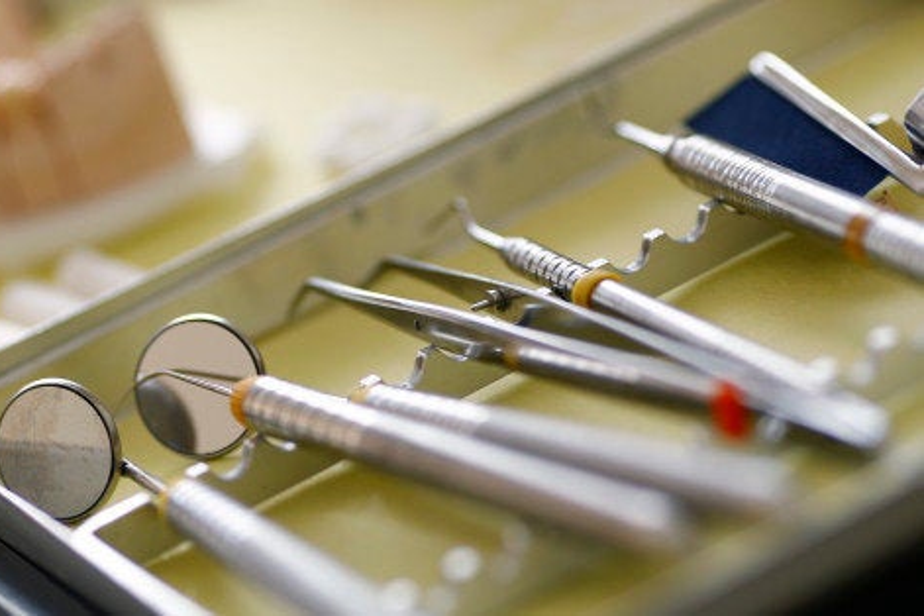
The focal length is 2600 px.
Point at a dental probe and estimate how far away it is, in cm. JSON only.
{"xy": [456, 462], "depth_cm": 42.4}
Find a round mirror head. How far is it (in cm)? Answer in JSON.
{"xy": [191, 401], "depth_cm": 48.8}
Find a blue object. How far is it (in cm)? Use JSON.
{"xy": [785, 136], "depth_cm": 52.4}
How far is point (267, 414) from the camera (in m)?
0.465
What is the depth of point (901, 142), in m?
0.518
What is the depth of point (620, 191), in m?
0.561
